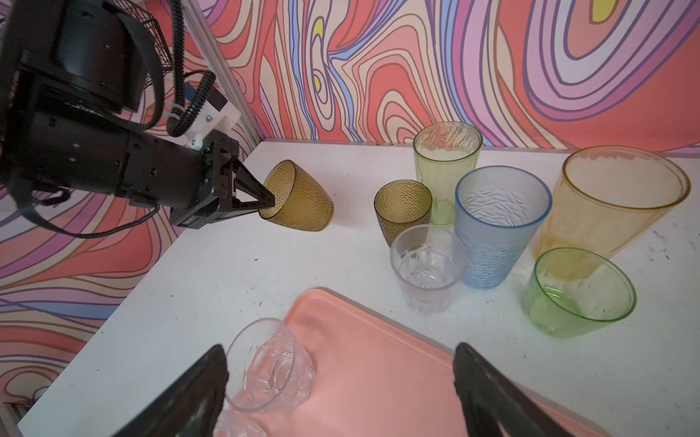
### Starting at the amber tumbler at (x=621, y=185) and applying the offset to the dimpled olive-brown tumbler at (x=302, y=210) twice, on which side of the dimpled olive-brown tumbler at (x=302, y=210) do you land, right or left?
left

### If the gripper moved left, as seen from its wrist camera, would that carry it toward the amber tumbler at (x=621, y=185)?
no

